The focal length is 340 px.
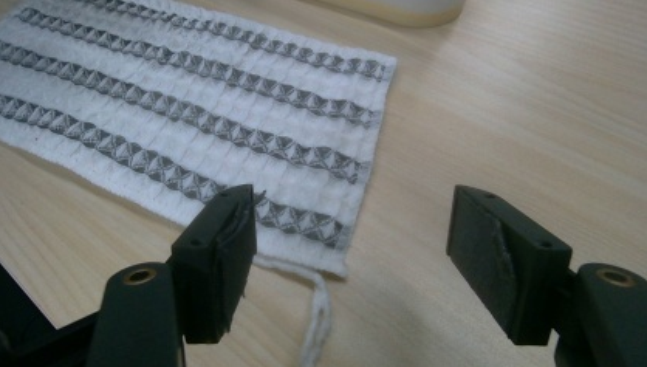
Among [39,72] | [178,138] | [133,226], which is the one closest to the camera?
[133,226]

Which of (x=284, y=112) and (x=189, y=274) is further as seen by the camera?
(x=284, y=112)

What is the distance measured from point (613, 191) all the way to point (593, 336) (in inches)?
5.18

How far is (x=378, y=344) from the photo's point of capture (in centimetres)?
12.3

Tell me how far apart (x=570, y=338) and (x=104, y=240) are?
0.17 metres

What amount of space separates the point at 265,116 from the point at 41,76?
152 mm

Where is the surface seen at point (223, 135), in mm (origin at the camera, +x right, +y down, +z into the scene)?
(-53, -25, 178)

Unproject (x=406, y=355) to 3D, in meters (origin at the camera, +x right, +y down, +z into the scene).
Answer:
(0.030, 0.062, 0.121)

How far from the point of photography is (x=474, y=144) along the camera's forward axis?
16.9 centimetres

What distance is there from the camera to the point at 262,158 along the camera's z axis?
169mm

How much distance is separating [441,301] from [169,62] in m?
0.20

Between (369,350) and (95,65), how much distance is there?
23.1cm

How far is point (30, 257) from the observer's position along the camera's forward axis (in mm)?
149

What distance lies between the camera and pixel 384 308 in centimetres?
13.0

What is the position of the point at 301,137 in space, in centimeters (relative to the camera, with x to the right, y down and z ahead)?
(-1.2, -2.4, 17.5)

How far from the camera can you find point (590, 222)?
0.14 metres

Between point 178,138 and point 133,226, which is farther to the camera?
point 178,138

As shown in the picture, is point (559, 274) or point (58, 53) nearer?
point (559, 274)

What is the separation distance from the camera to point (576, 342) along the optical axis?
0.06m

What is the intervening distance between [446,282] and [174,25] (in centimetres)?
23.5

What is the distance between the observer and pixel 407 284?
0.441 ft

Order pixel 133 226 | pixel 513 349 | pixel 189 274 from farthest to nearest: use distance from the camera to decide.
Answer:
pixel 133 226, pixel 513 349, pixel 189 274

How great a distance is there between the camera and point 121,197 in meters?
0.16
